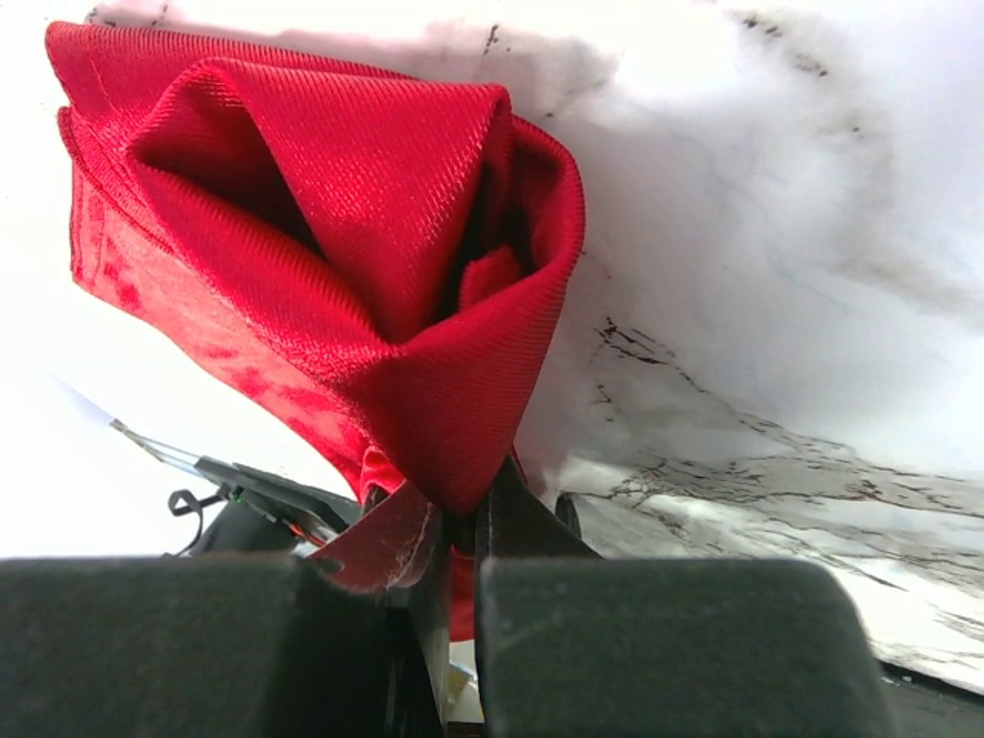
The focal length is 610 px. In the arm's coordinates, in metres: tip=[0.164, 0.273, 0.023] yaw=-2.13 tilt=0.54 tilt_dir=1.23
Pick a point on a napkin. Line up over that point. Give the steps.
Napkin: at (354, 229)
Spot straight below the gripper: (496, 413)
Gap right in the image: about -0.005 m
Gap up in the image: about 0.080 m
Image right, in the arm's axes = (cos(yaw), sin(yaw)) = (cos(-2.13), sin(-2.13)) = (-0.531, -0.848)
Image up, in the arm's axes = (-sin(yaw), cos(yaw)) = (0.848, -0.531)
Move = gap right * image right + gap up * image up = -0.005 * (-0.531, -0.848) + 0.080 * (0.848, -0.531) = (0.070, -0.038) m
Goal = tip + move = (0.164, 0.273) + (0.070, -0.038) = (0.234, 0.235) m
Distance to move = sqrt(0.070^2 + (-0.038)^2) = 0.080 m
Already lined up (within 0.02 m)? 0.080 >= 0.02, so no
